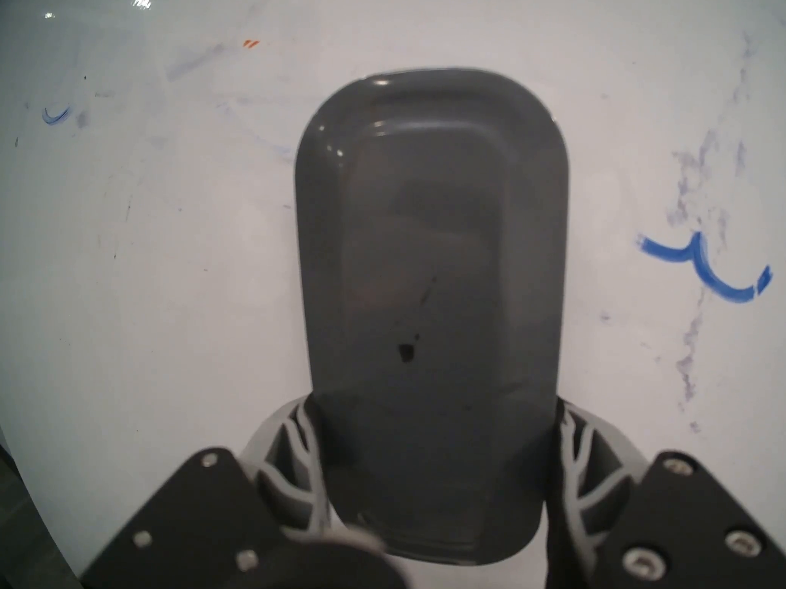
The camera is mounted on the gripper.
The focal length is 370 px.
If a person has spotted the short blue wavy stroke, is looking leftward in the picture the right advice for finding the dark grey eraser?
yes
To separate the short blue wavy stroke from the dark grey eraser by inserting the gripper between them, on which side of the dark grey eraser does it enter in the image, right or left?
right
